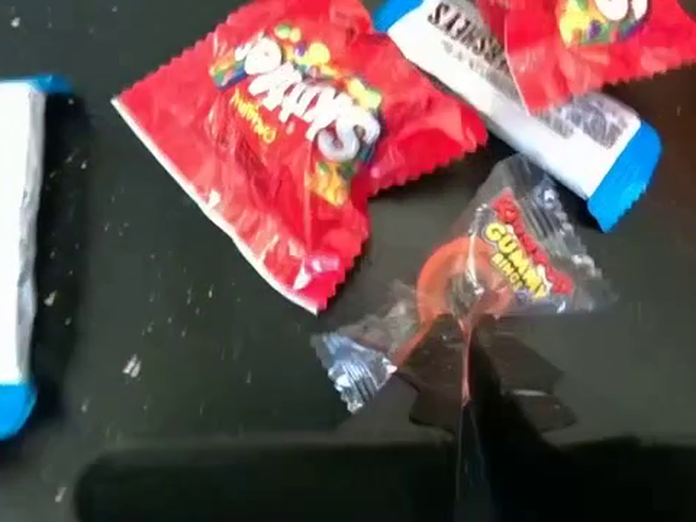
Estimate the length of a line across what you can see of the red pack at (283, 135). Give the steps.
Physical size ≈ 6.2 cm
Opposite edges: (207, 215), (381, 35)
Apparent size = √((381 − 207)² + (215 − 35)²) = 250 px
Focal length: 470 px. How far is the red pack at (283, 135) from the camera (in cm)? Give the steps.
Depth = focal length × physical size / apparent size = 470 × 6.2 / 250 = 11.7 cm
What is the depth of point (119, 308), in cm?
11.3
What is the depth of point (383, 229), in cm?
12.3
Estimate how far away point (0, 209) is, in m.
0.106
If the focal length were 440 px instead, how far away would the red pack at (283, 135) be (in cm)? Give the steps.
Depth = focal length × physical size / apparent size = 440 × 6.2 / 250 = 10.9 cm
